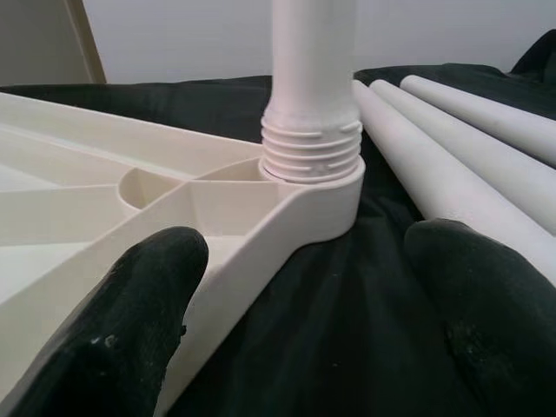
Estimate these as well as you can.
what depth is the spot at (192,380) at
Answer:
About 0.122 m from the camera.
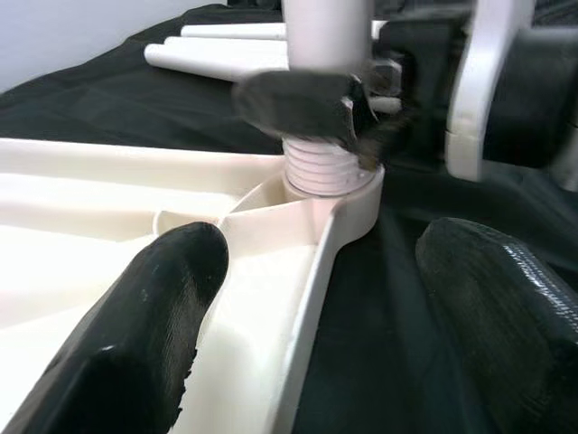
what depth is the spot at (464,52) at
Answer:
About 0.119 m from the camera.
